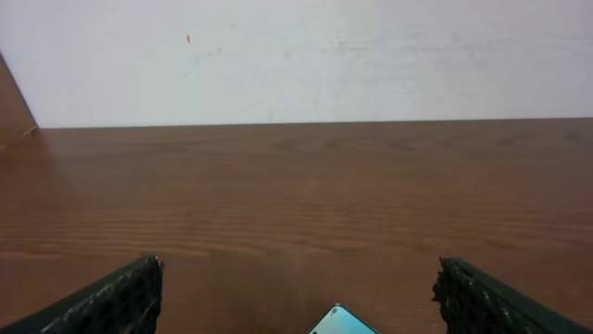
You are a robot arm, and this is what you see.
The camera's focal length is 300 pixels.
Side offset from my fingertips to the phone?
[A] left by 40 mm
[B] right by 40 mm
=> B
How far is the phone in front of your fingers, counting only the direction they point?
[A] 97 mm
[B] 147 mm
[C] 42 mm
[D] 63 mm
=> A
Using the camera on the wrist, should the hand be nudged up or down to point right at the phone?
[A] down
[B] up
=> A
